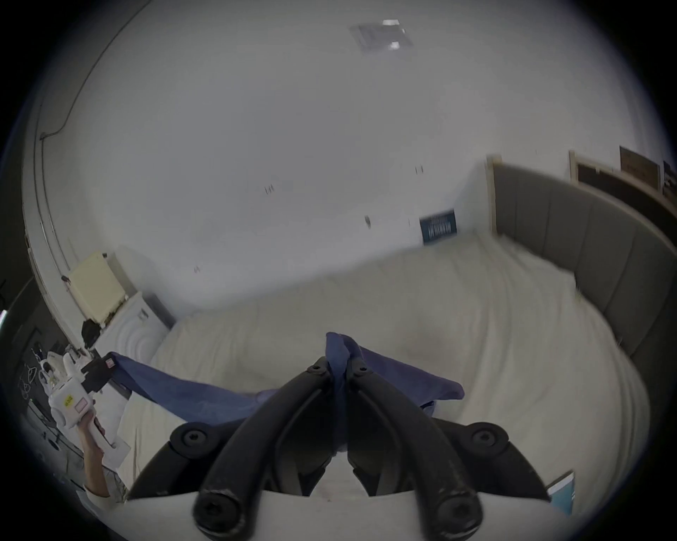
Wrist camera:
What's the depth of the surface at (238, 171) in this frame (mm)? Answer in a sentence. The surface at (238, 171) lies at roughly 712 mm from the camera.
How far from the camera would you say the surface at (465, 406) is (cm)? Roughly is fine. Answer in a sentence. The camera is separated from the surface at (465, 406) by 26 cm.
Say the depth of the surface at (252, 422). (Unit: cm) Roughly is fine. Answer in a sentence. The z-distance from the camera to the surface at (252, 422) is 5 cm.
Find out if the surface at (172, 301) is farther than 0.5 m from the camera Yes
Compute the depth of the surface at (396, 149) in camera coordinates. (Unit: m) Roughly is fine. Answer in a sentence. The camera sees the surface at (396, 149) at a depth of 0.68 m.
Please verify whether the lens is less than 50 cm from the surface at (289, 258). No
